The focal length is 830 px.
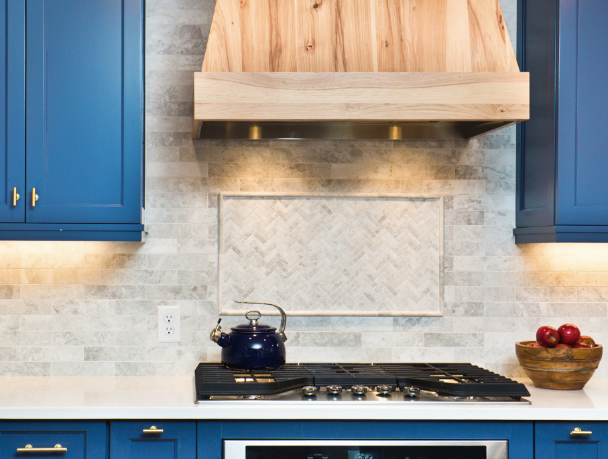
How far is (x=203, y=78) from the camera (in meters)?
2.39

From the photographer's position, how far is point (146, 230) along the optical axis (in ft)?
9.44

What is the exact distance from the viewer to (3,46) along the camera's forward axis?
250 centimetres

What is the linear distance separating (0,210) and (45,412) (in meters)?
0.66

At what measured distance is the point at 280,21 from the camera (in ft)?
8.48

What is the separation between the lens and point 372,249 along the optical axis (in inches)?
119

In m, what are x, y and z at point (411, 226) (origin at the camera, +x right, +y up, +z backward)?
(0.38, 0.01, -3.06)

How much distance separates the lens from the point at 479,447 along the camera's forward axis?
2.46 m

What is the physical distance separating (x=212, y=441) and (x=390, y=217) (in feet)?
3.63

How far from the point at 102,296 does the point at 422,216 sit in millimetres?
1179

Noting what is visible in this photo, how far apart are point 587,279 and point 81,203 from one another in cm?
185

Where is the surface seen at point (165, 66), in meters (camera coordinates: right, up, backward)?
(-0.49, 0.58, -2.91)

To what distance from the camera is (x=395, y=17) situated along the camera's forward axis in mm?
2653

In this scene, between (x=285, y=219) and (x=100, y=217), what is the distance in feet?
2.33

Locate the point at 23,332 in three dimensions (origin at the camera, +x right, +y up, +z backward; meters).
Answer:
(-0.98, -0.36, -2.81)

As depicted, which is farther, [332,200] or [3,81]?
[332,200]

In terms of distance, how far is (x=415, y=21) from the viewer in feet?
8.74

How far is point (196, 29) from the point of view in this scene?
2.94 metres

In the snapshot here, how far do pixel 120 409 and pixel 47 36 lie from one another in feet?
3.85

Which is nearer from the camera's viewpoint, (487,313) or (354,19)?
(354,19)
